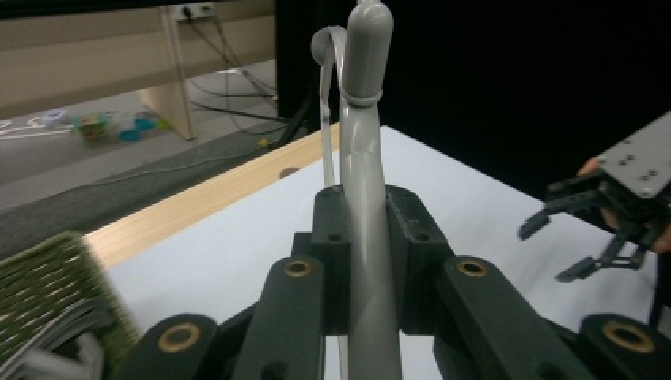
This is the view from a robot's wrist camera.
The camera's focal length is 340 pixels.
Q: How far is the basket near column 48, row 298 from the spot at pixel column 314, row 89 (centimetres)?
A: Around 131.2 cm, point to point.
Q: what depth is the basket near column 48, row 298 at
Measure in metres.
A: Roughly 0.298 m.
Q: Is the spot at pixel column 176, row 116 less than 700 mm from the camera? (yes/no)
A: No.
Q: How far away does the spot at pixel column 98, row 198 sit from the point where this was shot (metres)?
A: The depth is 1.311 m.
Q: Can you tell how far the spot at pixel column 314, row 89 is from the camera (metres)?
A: Around 1.487 m.
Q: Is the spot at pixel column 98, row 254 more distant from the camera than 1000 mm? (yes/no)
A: No.
